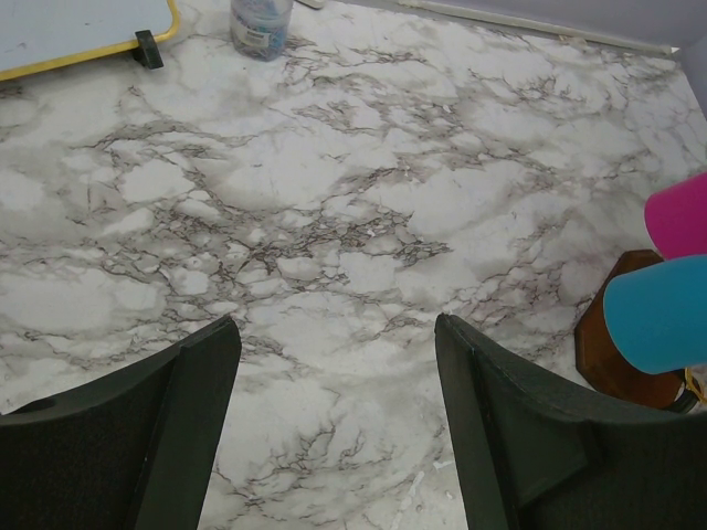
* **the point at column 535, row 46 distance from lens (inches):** 24
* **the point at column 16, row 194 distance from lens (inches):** 13
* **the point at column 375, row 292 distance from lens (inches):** 16
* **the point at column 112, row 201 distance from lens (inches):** 14
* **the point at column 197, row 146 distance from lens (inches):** 16
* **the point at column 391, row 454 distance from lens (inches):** 15
